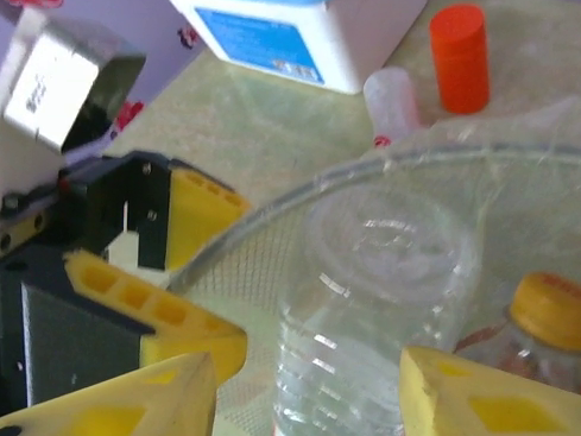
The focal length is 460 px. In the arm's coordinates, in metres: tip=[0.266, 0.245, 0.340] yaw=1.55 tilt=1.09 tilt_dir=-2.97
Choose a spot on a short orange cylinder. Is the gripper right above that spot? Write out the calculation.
Short orange cylinder: pixel (456, 27)
Where the gripper would land: below the image
Offset right in the image ≈ 0.081 m
Offset up in the image ≈ 0.349 m
Image right, in the arm's axes = (cos(yaw), sin(yaw)) = (cos(1.55), sin(1.55)) = (0.021, 1.000)
Image up, in the arm's axes = (-sin(yaw), cos(yaw)) = (-1.000, 0.021)
Move = offset right · image right + offset up · image up = 0.081 · (0.021, 1.000) + 0.349 · (-1.000, 0.021) = (-0.347, 0.088) m
Goal = tip + move = (0.266, 0.245) + (-0.347, 0.088) = (-0.081, 0.333) m
Length of the move = √((-0.347)² + 0.088²) = 0.358 m
Lined up (within 0.02 m)? 0.358 ≥ 0.02, so no
